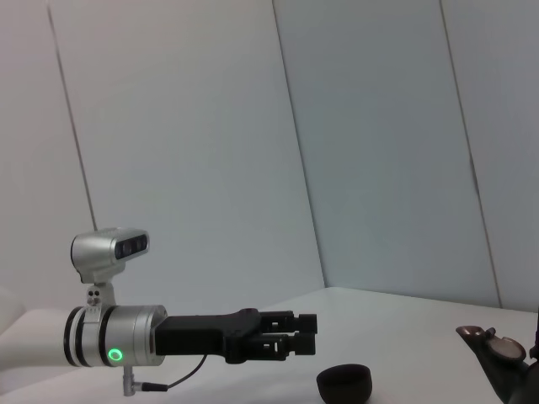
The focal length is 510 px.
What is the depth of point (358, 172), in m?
0.869
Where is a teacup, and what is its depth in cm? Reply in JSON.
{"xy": [344, 383], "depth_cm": 47.9}
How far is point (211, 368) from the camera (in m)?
0.658
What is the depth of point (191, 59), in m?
0.886
